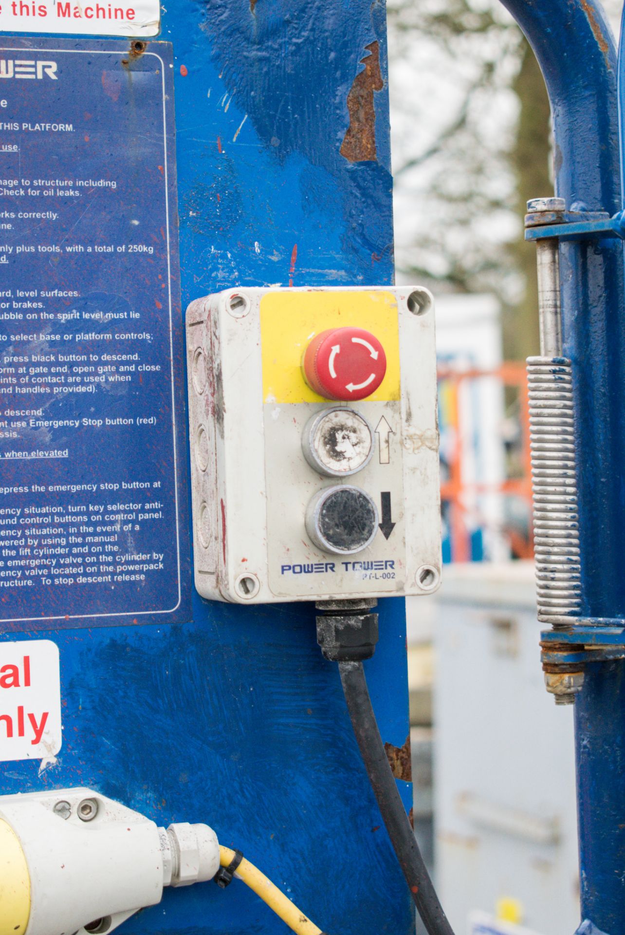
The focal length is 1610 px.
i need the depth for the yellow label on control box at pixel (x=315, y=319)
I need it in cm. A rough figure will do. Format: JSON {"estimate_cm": 79}
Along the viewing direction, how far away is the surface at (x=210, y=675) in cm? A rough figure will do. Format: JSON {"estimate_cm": 82}
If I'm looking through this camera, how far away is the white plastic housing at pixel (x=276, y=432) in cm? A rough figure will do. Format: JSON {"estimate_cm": 77}
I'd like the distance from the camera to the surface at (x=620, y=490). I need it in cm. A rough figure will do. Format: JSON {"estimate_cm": 83}
